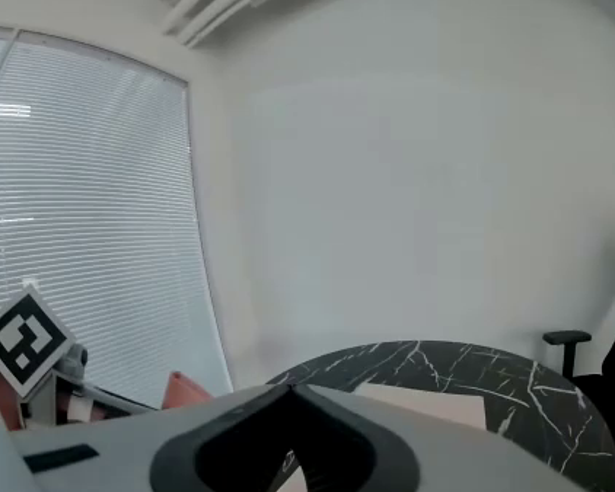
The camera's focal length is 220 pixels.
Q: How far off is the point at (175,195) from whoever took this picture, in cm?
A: The point at (175,195) lies at roughly 109.2 centimeters from the camera.
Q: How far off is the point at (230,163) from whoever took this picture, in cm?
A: The point at (230,163) lies at roughly 140.8 centimeters from the camera.
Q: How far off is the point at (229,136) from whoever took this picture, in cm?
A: The point at (229,136) lies at roughly 141.0 centimeters from the camera.
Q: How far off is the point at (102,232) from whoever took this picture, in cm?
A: The point at (102,232) lies at roughly 75.3 centimeters from the camera.
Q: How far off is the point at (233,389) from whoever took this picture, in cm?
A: The point at (233,389) lies at roughly 112.3 centimeters from the camera.
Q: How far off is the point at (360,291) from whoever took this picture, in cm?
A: The point at (360,291) lies at roughly 104.3 centimeters from the camera.
